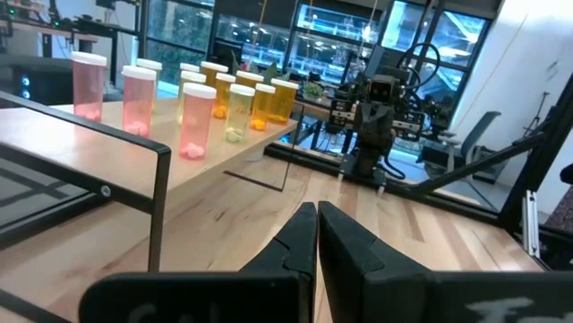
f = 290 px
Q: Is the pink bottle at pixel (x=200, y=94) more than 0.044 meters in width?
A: No
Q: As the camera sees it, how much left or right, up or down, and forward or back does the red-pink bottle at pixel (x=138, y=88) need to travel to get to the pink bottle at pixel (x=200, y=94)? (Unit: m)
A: Right: 0.062 meters, then down: 0.011 meters, then back: 0.022 meters
